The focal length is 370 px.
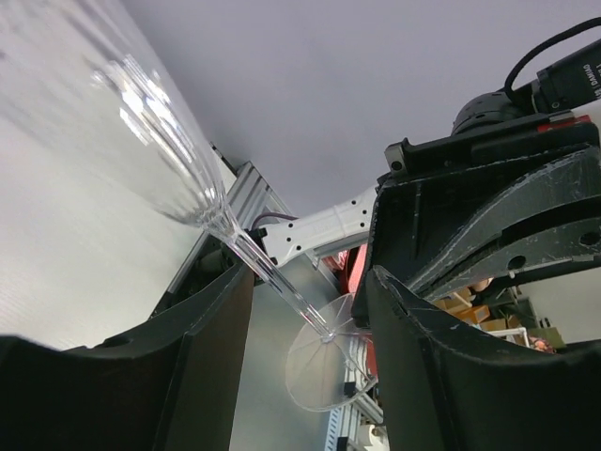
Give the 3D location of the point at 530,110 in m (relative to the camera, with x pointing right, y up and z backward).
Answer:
(0.152, 0.078, -0.245)

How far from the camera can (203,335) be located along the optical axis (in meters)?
0.085

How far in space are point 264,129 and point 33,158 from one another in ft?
1.426

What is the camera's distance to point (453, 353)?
0.062 metres

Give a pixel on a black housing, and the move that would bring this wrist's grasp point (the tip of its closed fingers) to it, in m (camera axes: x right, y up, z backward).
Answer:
(584,73), offset (0.161, 0.108, -0.062)

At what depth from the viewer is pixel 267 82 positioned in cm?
72.1

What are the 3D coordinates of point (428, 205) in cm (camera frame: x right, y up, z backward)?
(6.5, 1.1, -19.3)

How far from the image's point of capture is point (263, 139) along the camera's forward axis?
80.8 centimetres

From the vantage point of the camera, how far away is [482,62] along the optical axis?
23.96 inches

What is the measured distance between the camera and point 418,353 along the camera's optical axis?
0.076m

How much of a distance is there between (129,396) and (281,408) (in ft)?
2.302

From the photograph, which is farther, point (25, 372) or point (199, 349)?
point (199, 349)

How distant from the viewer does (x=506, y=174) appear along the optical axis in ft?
0.565

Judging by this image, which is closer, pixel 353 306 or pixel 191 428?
pixel 191 428

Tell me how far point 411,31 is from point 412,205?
1.724 ft

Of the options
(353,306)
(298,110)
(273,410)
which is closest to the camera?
(353,306)

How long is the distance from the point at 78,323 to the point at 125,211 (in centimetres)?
17.5

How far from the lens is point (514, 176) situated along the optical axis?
6.76 inches
